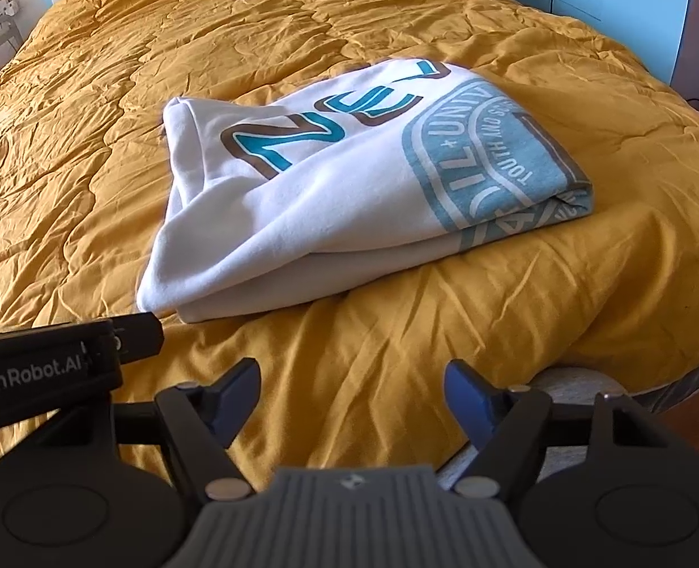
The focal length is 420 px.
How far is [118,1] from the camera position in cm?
114.1

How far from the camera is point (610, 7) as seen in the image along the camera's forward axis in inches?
46.48

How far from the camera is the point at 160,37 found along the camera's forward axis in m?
0.814

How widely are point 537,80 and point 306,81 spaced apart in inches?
10.68

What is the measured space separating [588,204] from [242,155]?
0.752 ft

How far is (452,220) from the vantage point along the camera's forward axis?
200 millimetres

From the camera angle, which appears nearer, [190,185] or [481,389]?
[481,389]

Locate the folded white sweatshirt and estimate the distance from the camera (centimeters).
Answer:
(336,179), 21.2 centimeters

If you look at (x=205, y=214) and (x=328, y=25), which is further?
(x=328, y=25)

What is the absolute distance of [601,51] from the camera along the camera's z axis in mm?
482

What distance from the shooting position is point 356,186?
204 millimetres

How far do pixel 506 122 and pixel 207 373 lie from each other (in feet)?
0.727

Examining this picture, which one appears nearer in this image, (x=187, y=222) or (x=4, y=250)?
(x=187, y=222)

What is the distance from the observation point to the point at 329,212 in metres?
0.199

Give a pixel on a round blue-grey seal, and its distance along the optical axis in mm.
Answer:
(489, 156), 209 mm

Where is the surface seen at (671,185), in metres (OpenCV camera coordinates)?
(0.224, -0.066, 0.227)

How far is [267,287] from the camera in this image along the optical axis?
22.3 centimetres

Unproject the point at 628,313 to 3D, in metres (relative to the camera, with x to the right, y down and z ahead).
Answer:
(0.151, 0.018, 0.194)

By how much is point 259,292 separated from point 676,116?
0.445 metres
